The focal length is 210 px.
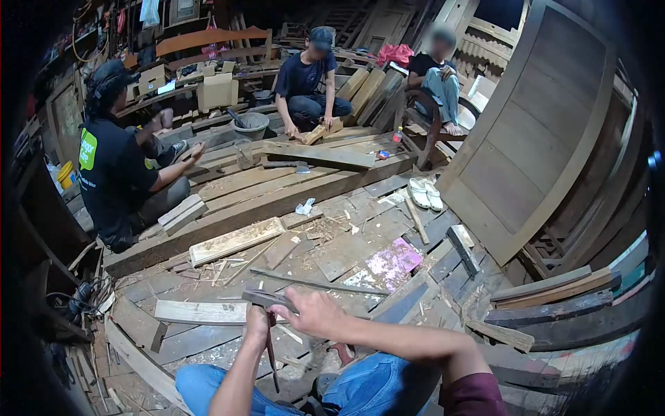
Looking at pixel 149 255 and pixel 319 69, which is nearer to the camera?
pixel 149 255

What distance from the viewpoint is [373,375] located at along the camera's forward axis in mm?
357

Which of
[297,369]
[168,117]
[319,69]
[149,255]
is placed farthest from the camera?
[319,69]

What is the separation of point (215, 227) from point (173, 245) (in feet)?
0.778

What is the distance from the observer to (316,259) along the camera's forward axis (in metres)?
0.946

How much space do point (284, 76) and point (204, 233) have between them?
1153mm

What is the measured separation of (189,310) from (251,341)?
55.6 cm

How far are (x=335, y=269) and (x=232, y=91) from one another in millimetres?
1538

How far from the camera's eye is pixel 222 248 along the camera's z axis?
2.762 ft

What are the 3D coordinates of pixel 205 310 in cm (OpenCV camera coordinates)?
(-50.8, 40.4, 63.4)

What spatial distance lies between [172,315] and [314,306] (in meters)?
0.730

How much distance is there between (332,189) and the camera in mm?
1192

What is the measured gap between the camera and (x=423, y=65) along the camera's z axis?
139.1 cm

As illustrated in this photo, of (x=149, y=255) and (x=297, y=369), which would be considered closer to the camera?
(x=297, y=369)

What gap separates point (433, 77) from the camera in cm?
117.6

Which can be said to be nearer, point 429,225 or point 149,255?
point 149,255

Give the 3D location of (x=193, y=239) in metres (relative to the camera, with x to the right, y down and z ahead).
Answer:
(-0.654, 0.152, 0.801)

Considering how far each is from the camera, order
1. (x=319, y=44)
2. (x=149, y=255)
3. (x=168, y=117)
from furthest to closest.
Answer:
(x=319, y=44) → (x=168, y=117) → (x=149, y=255)

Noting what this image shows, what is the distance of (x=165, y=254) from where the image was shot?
2.401ft

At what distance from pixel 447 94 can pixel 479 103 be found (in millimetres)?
683

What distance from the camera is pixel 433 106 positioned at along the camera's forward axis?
4.341 ft

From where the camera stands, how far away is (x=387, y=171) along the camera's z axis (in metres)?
1.438

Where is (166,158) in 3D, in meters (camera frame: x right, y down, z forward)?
(-1.128, -0.313, 1.049)
